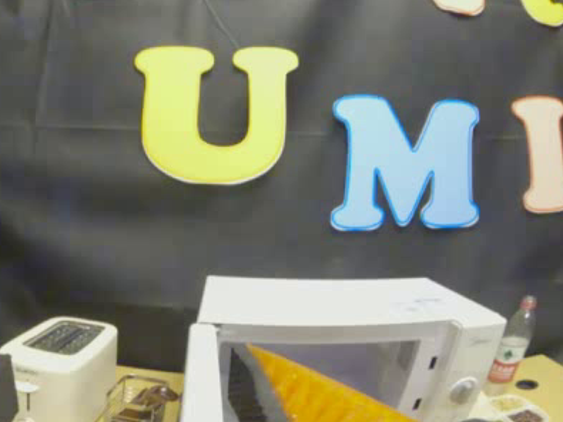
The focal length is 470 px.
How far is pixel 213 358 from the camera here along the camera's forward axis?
17.83 inches

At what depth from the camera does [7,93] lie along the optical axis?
0.831 meters

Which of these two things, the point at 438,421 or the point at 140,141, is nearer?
the point at 438,421

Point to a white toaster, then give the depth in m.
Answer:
(59, 378), 0.523 m

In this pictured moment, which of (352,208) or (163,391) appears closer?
(163,391)

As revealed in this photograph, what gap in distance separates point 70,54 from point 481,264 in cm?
110.0

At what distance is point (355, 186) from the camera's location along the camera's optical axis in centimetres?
97.4

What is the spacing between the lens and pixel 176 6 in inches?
36.71

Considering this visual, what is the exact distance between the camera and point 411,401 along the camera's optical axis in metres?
0.612

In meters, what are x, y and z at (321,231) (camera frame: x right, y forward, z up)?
(0.086, 0.961, -0.050)

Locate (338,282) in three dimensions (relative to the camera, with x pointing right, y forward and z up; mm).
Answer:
(108, 815, -146)

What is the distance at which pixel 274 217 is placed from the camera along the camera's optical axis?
3.099 ft

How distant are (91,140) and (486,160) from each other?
91.0 cm

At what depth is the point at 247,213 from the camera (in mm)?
935

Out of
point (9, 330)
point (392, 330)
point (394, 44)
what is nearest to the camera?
point (392, 330)

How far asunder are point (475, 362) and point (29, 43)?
1.138 meters

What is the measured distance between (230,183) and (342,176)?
0.792 ft

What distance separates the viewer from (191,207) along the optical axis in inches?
35.96

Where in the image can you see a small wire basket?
(137, 414)
